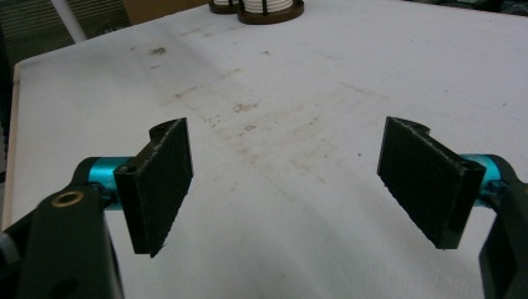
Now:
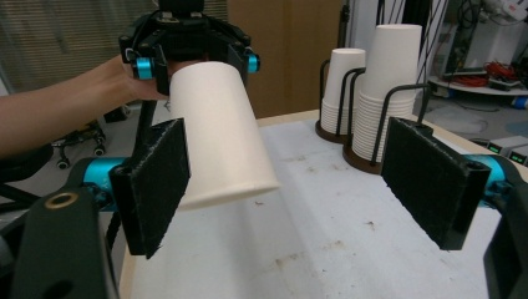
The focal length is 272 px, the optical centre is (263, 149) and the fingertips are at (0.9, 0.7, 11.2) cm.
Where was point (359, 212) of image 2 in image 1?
[255, 48]
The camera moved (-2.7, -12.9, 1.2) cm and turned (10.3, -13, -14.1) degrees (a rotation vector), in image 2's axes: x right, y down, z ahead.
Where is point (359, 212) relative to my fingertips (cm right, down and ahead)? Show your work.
In image 1: (255, 48)
Lens distortion: small
Without the rotation = (255, 48) rotated by (-10.3, 13, 14.1) degrees = (335, 107)
Disparity in y = 107 - 212 = -105 px
Pixels from centre = 107 - 149 = -42 px
Depth = (focal length · move down - pixels from centre · move ahead) / disparity = (272 · (-12.9) - (-42) · 1.2) / (-105) = (-3508.8 - (-50.4)) / (-105) = -3458.4 / (-105) = 32.9 cm
Right of the camera = (x - centre x) · depth / focal length = (359 - 263) · 32.9 / 272 = 11.6 cm
Down from the camera = (y - centre y) · depth / focal length = (212 - 149) · 32.9 / 272 = 7.6 cm
Offset = (right, down, depth) - fingertips = (11.6, 7.6, 32.9) - (0.9, 0.7, 11.2) = (10.7, 6.9, 21.7) cm
Between the fingers? no
